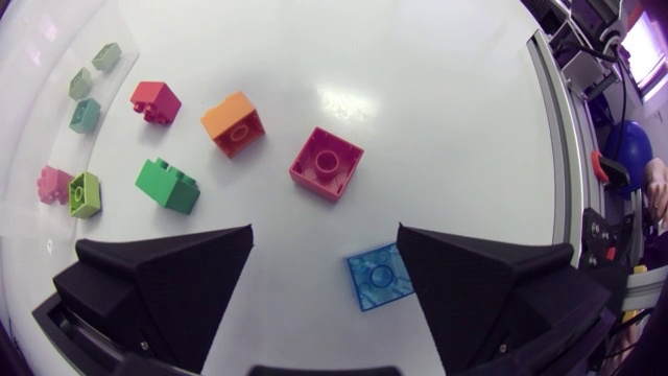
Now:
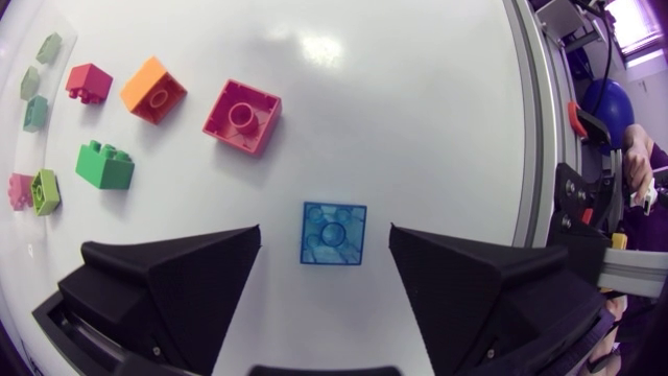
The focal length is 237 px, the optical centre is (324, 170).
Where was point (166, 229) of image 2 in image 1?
hidden
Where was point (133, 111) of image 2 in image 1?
[214, 139]
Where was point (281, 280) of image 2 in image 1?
[342, 319]
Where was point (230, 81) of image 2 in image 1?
[317, 129]
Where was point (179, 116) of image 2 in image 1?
[254, 154]
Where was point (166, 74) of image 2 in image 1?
[254, 111]
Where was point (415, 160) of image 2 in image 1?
[467, 212]
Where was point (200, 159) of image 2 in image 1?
[276, 197]
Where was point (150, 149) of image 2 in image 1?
[221, 180]
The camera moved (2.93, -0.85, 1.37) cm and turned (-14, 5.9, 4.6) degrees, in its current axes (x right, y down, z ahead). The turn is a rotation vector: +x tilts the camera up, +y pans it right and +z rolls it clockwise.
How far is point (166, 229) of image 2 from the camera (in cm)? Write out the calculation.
Match in image 1: hidden, so can't triangulate
Depth ≈ 12.4 cm
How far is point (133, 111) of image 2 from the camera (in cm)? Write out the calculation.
Match in image 1: (214, 139)
Lens distortion: too large to triangulate
Depth ≈ 9.8 cm
